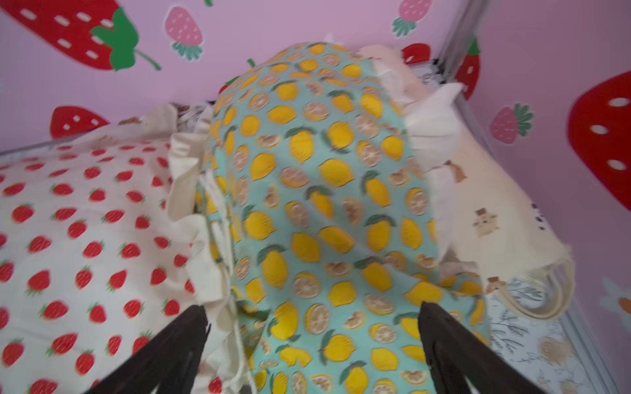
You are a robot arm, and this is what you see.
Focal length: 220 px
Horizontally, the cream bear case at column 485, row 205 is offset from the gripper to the right.
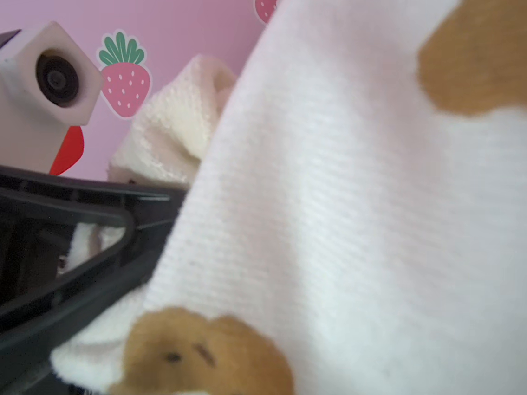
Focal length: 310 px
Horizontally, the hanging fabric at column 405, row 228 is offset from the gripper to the right.
